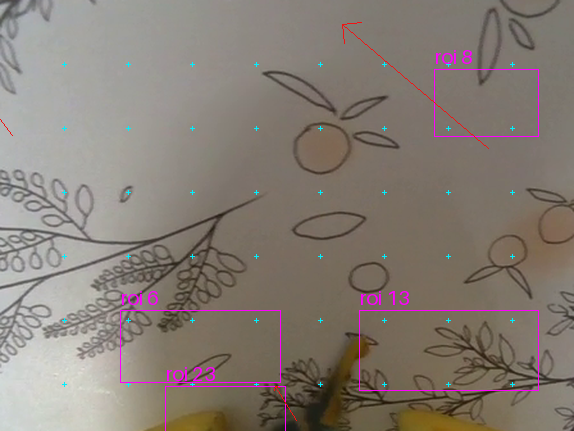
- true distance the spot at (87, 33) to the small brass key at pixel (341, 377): 68 millimetres
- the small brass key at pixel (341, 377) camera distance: 87 millimetres
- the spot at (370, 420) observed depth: 89 millimetres
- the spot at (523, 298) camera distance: 82 millimetres
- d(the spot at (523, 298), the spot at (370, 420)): 35 millimetres
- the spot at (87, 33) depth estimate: 73 millimetres
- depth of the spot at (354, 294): 83 millimetres
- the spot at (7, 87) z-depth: 76 millimetres
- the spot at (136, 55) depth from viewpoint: 74 millimetres
